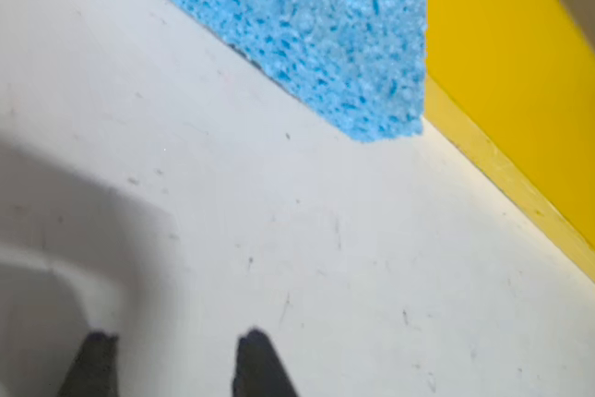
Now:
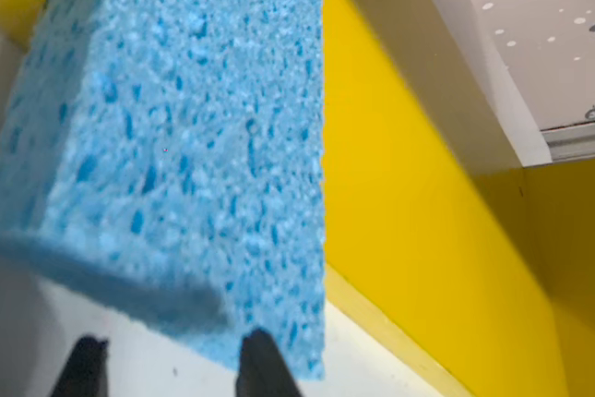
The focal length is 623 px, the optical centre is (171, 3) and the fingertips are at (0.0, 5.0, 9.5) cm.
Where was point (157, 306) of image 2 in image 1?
[268, 27]
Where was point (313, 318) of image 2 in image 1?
[412, 84]
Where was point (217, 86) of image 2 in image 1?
out of view
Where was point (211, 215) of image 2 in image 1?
out of view
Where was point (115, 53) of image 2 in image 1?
out of view
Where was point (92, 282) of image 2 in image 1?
out of view
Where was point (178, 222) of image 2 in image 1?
out of view
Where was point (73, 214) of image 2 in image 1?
out of view
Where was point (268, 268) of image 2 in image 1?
[370, 29]
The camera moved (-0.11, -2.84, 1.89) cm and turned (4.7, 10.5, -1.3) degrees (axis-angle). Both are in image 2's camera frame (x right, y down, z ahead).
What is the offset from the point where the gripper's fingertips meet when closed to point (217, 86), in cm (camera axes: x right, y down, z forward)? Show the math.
In image 1: out of view, so can't triangulate
Depth ≈ 11.5 cm
Right of the camera = (x - centre x) · depth / focal length = (217 - 171) · 11.5 / 623 = 0.8 cm
Down from the camera = (y - centre y) · depth / focal length = (86 - 3) · 11.5 / 623 = 1.5 cm
Offset = (right, down, depth) - fingertips = (0.8, 1.5, 11.5) - (0.0, 5.0, 9.5) = (0.8, -3.5, 2.0) cm
Between the fingers? no
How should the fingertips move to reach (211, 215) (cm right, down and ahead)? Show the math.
In image 1: out of view, so can't triangulate
Depth ≈ 10.3 cm
Right of the camera ≈ 0.7 cm
Down from the camera ≈ 3.3 cm
Offset = (right, down, depth) - fingertips = (0.7, 3.3, 10.3) - (0.0, 5.0, 9.5) = (0.7, -1.7, 0.8) cm
Between the fingers? maybe
